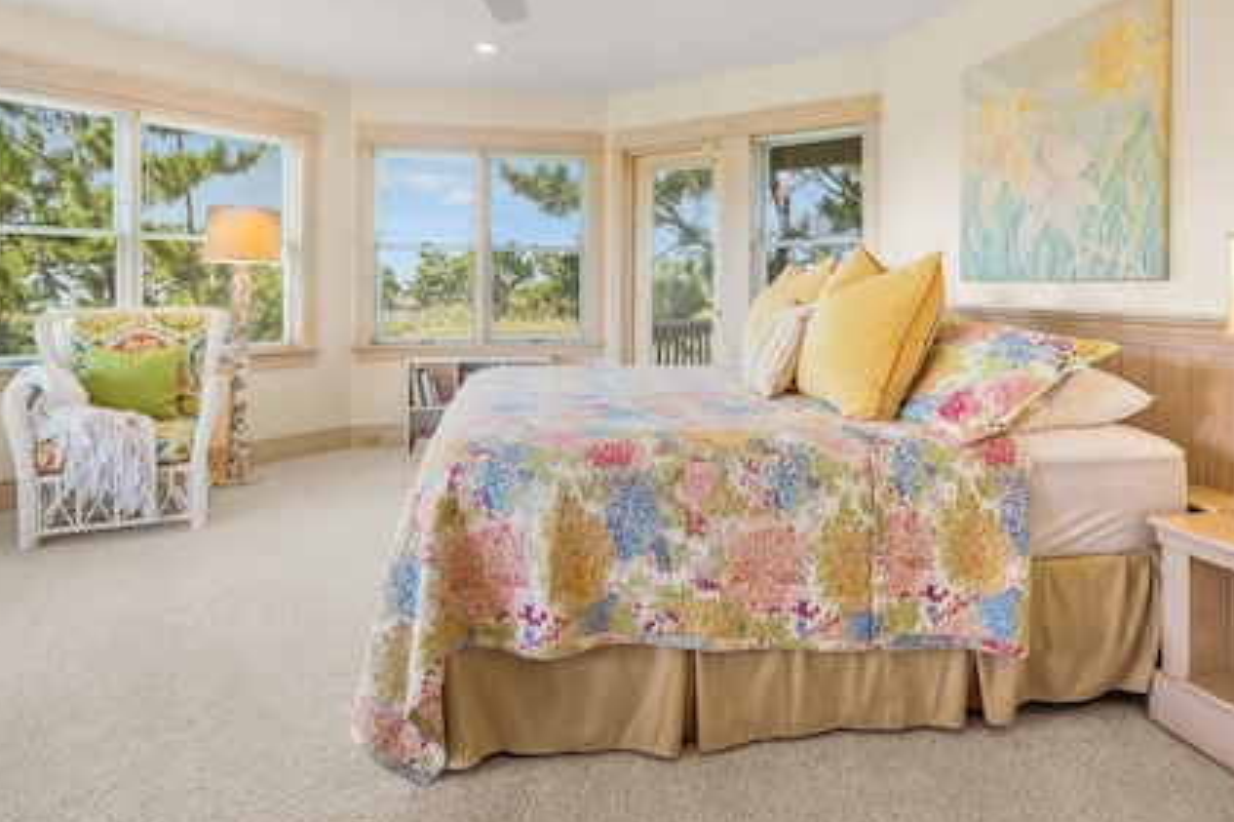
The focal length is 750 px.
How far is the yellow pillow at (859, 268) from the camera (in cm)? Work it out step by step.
Endpoints: (824, 288), (886, 267)
True span ~ 24.1 cm
Apparent span = sqrt((886 - 824)**2 + (288 - 267)**2) = 65 px
Depth = focal length * true span / apparent span = 750 * 24.1 / 65 = 278.1 cm
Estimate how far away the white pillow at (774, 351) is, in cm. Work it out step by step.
Endpoints: (792, 304), (767, 399)
True span ~ 34.4 cm
Apparent span = sqrt((792 - 767)**2 + (399 - 304)**2) = 98 px
Depth = focal length * true span / apparent span = 750 * 34.4 / 98 = 263.3 cm
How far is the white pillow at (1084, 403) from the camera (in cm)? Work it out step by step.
Endpoints: (1027, 412), (1153, 401)
True span ~ 35.5 cm
Apparent span = sqrt((1153 - 1027)**2 + (412 - 401)**2) = 126 px
Depth = focal length * true span / apparent span = 750 * 35.5 / 126 = 211.3 cm
